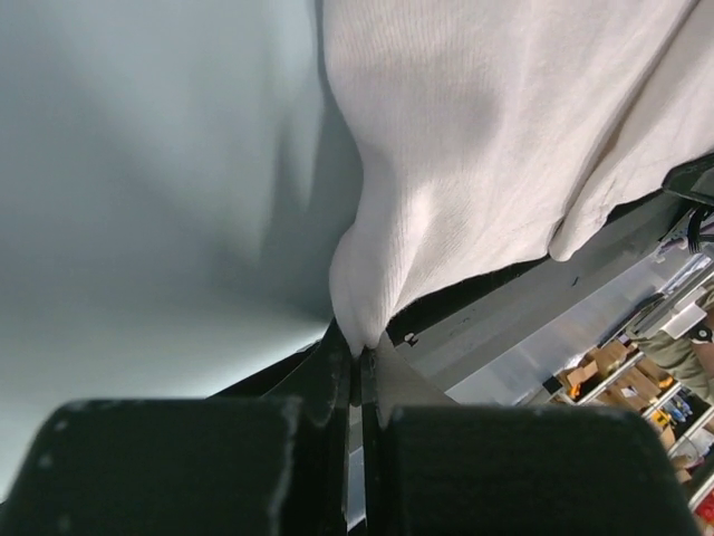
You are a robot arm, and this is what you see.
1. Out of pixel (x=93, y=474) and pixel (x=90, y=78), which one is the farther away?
pixel (x=90, y=78)
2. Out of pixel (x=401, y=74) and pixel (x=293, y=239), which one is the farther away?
pixel (x=293, y=239)
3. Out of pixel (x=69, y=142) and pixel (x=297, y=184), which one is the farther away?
pixel (x=297, y=184)
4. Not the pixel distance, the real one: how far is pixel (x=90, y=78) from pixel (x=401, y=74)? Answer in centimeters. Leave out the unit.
5.6
